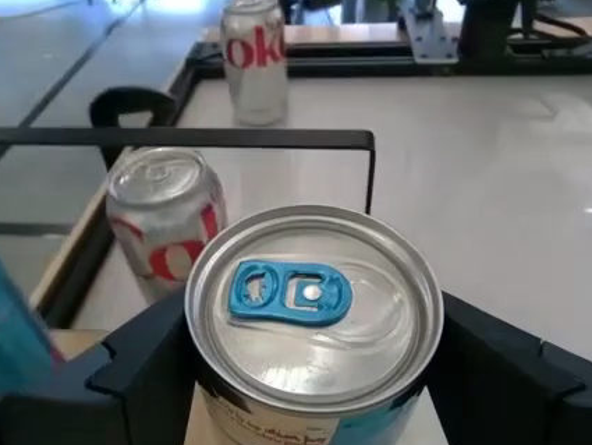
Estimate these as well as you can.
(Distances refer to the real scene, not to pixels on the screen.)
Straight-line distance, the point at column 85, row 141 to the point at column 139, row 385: 12.7 cm.
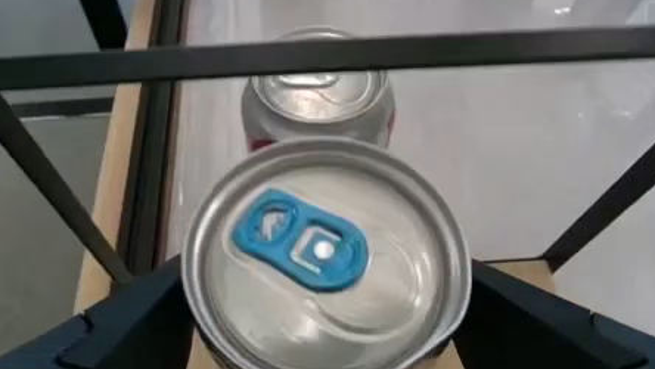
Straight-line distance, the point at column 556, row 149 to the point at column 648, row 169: 17.0 cm.
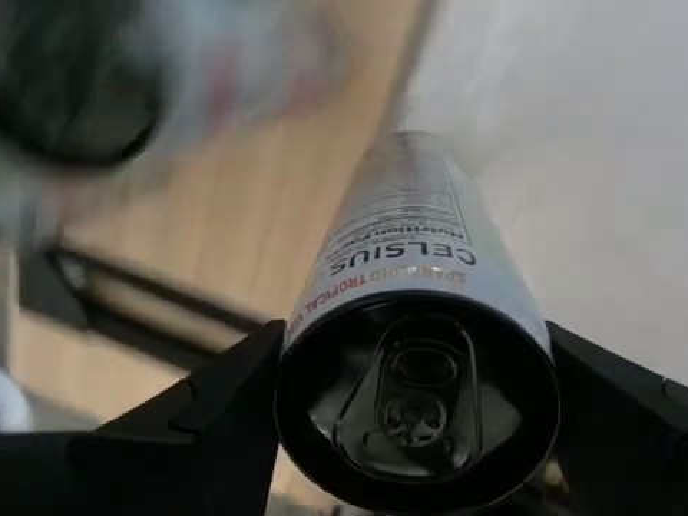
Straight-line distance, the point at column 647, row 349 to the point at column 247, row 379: 30.9 cm.
